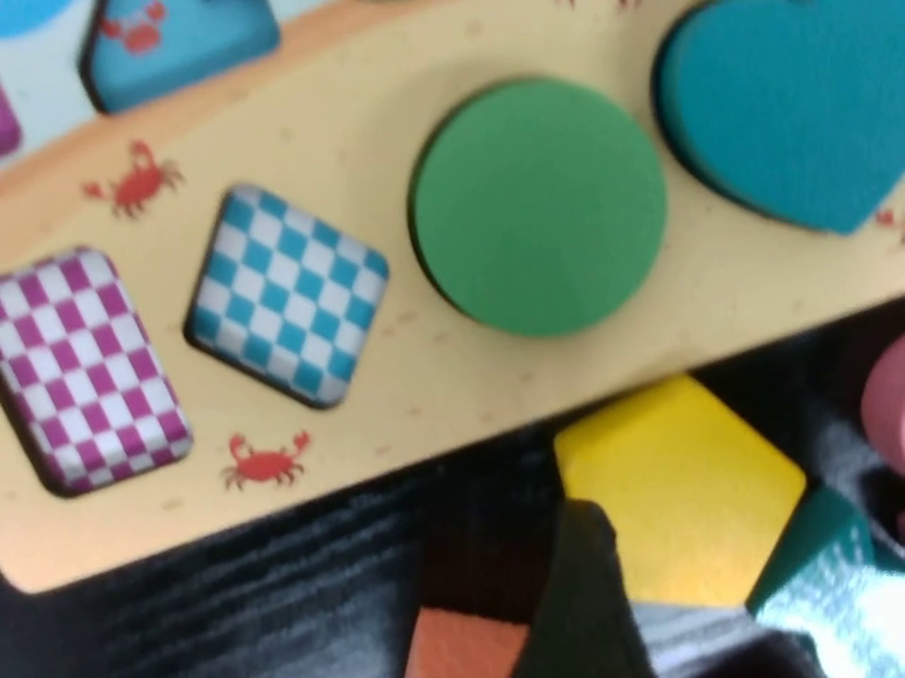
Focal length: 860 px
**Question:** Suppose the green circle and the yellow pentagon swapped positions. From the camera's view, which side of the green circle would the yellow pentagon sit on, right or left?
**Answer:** left

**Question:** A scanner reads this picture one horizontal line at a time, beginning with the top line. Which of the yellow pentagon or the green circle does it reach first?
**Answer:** the green circle

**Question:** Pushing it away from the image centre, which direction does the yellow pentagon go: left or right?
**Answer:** right

